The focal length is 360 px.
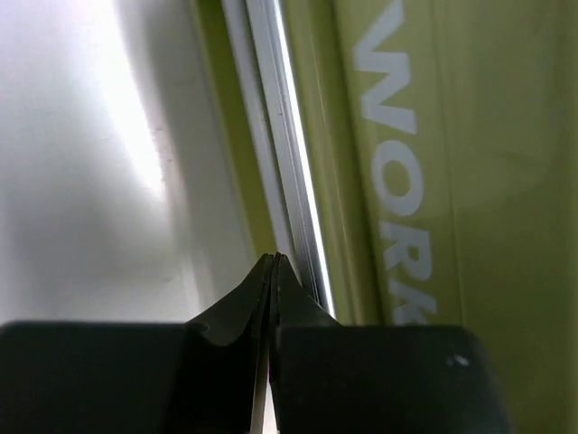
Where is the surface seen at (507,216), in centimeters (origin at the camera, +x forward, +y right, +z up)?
(6.0, 3.8, 0.1)

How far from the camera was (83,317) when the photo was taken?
0.204 meters

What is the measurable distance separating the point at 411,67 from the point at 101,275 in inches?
7.86

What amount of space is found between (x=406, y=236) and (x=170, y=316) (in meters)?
0.184

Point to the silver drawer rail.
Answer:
(290, 162)

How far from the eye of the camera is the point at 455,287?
0.243 feet

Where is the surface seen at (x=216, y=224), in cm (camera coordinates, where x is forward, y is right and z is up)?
(22.8, -4.7, -0.1)

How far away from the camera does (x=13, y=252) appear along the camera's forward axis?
0.607 feet

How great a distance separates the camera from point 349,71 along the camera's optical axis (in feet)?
0.279

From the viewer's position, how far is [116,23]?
187mm

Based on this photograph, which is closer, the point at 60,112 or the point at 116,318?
the point at 60,112

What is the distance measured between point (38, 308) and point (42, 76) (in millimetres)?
124

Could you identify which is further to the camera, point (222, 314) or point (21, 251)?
point (21, 251)

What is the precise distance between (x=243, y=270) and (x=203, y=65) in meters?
0.131

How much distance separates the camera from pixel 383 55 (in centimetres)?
7.3

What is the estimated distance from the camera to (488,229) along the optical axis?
6.4 centimetres

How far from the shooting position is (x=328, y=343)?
0.033 m

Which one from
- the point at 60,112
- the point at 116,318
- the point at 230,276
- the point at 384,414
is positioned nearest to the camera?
the point at 384,414
